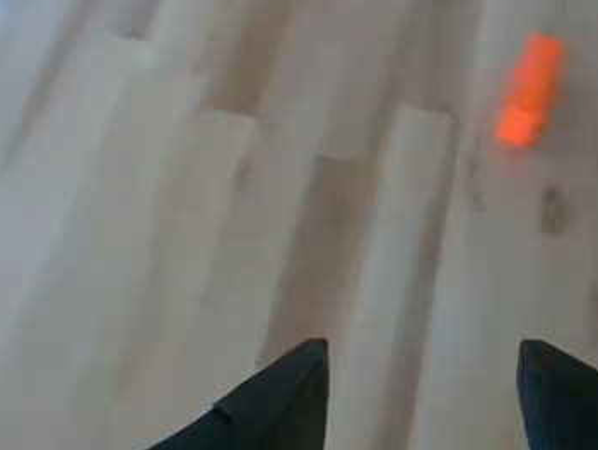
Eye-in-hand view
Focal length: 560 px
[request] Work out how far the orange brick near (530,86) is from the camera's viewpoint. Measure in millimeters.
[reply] 337mm
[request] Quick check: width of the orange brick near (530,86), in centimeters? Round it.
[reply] 3cm
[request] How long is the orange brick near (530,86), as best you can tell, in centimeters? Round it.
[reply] 7cm
